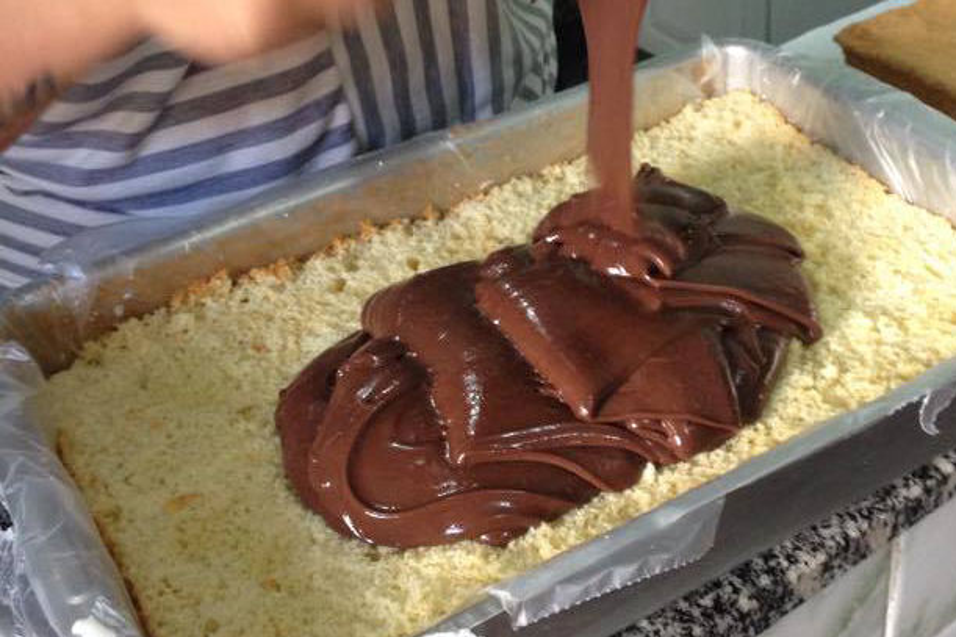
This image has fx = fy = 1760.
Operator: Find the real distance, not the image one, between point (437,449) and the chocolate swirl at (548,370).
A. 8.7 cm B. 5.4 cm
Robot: B. 5.4 cm
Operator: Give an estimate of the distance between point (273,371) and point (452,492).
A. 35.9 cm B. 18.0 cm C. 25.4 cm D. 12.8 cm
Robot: D. 12.8 cm
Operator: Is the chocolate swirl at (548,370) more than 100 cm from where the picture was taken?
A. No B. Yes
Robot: A. No
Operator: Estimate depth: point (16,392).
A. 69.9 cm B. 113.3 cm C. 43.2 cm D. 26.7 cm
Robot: A. 69.9 cm
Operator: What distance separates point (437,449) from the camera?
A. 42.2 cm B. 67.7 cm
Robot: B. 67.7 cm
